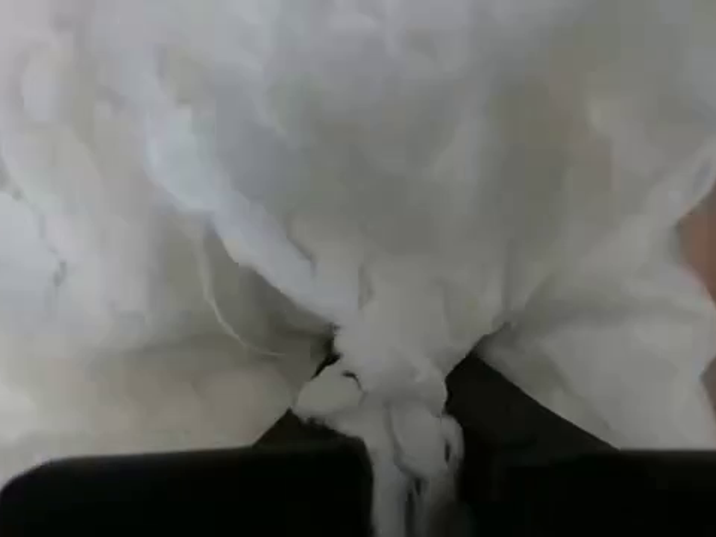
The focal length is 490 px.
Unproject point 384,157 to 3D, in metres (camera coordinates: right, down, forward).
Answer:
(0.005, -0.022, 0.094)

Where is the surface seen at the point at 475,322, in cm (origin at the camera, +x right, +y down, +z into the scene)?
(2.3, 1.1, 9.4)

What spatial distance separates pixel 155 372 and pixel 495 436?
0.079 metres

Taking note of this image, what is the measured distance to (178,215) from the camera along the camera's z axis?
9.8cm

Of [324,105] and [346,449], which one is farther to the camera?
[324,105]

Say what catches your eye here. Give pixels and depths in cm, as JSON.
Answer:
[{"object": "white garment", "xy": [385, 391], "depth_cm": 7.6}]

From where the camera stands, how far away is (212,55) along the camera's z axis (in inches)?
3.62

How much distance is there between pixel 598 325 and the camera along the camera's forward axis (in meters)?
0.099

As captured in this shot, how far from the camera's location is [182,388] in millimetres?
108

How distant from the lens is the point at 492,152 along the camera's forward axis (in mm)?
94

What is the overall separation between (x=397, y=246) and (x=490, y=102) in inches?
1.31

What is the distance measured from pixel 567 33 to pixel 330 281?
0.220 feet

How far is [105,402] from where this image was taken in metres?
0.110

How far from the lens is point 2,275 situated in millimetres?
102

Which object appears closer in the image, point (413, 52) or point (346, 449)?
point (346, 449)

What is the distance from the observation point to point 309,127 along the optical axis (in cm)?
9.4
